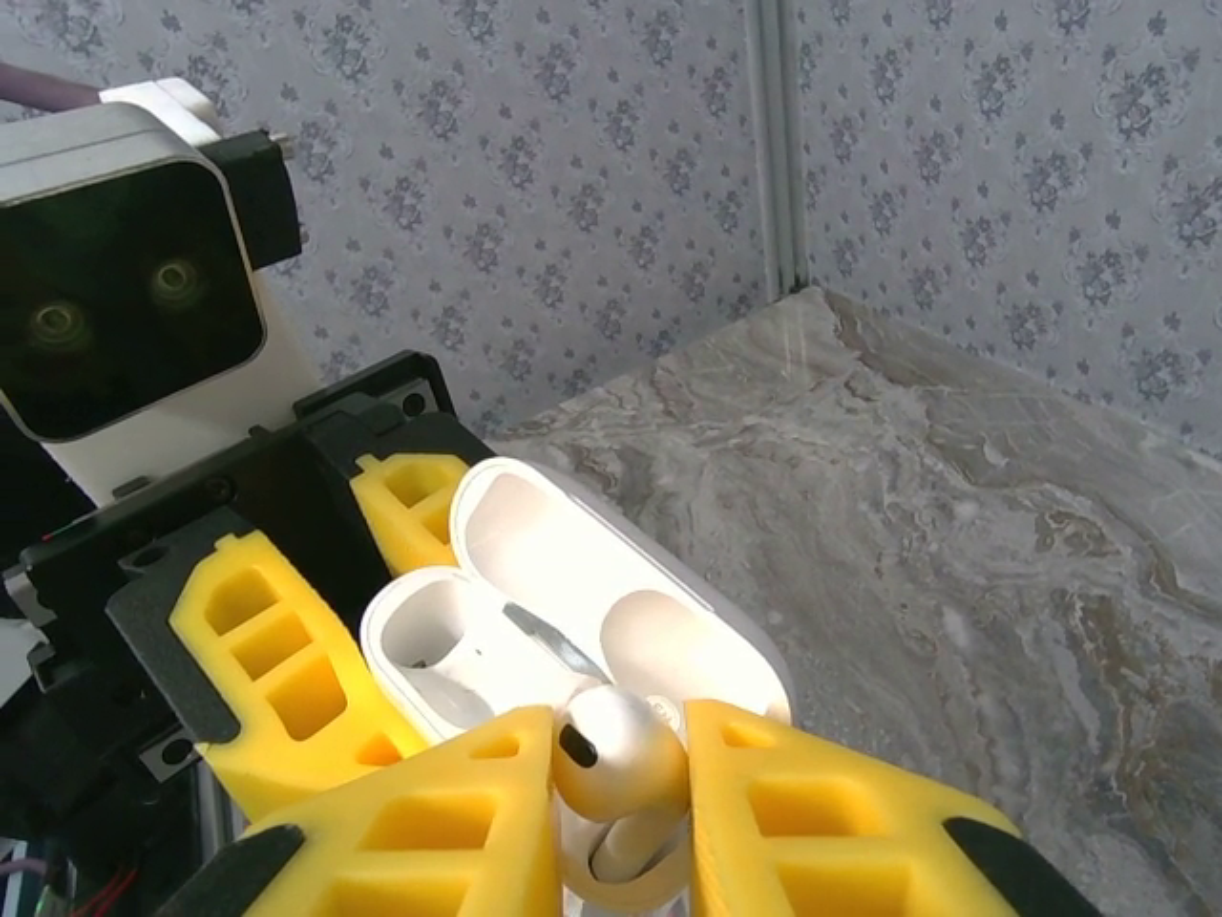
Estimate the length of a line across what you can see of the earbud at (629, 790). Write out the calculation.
Real size ≈ 2.3 cm
Opposite edges: (587, 689), (657, 857)
Apparent size = √((657 − 587)² + (857 − 689)²) = 182 px
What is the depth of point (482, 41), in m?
0.644
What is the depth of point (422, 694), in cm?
10.5
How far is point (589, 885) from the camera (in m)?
0.088
